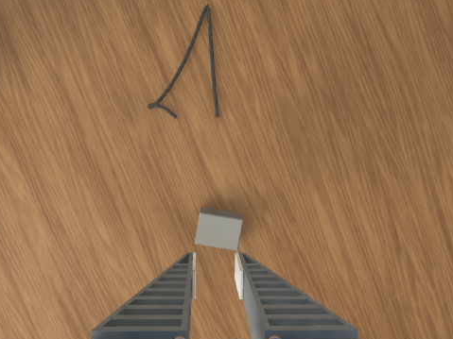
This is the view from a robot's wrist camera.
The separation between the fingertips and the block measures 7.5cm.
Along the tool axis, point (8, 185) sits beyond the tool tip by 10.3cm.
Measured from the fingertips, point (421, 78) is 26.5cm away.
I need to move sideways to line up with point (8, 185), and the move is 20.9cm to the left.
